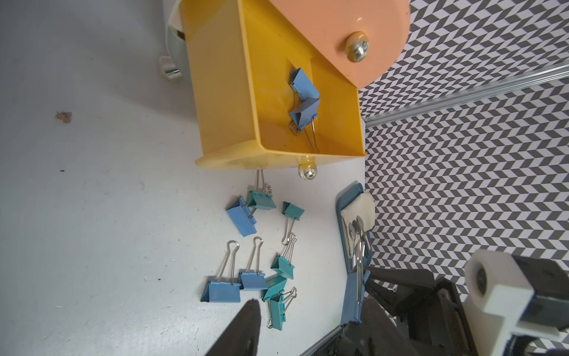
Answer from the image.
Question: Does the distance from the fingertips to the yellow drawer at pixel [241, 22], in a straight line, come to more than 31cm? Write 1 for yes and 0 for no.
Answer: 0

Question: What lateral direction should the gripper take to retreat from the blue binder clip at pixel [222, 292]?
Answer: right

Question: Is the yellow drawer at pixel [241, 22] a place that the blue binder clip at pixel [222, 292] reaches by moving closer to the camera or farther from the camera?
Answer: closer

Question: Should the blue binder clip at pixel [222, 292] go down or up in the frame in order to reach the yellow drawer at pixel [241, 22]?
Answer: up

